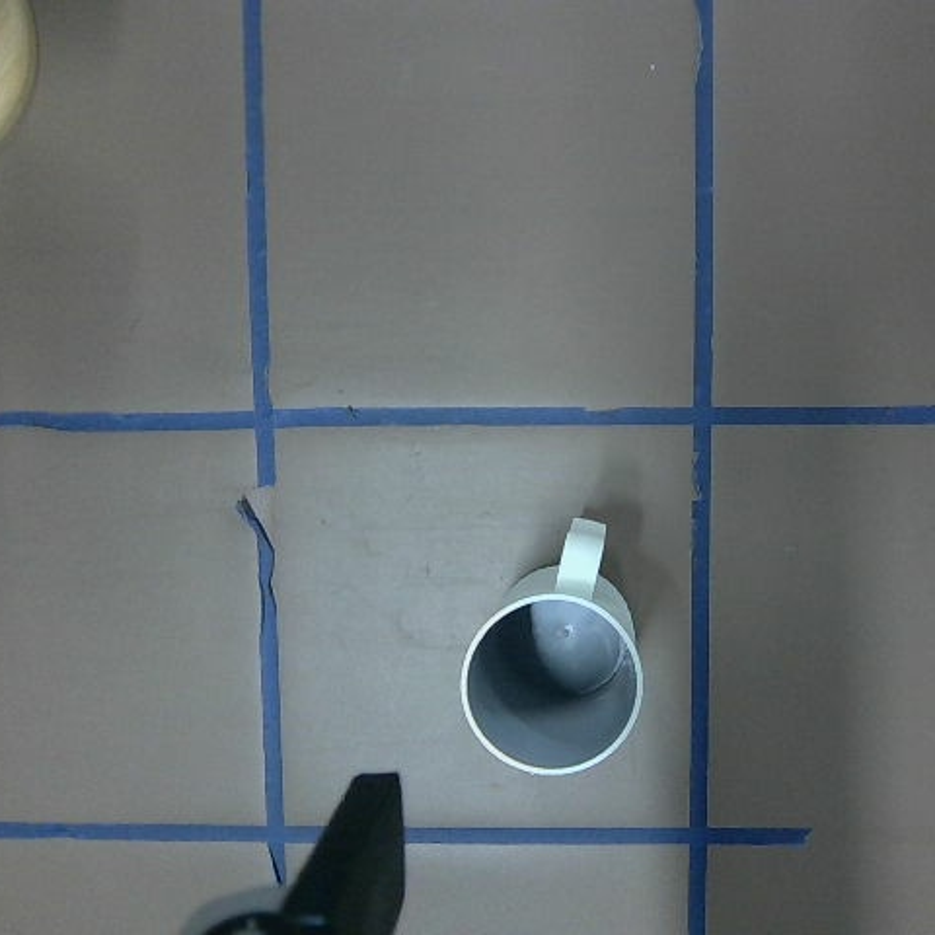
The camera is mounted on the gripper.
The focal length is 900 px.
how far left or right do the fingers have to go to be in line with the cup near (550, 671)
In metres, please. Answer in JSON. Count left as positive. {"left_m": 0.044}
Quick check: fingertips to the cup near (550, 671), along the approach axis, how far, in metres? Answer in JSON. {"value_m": 0.339}
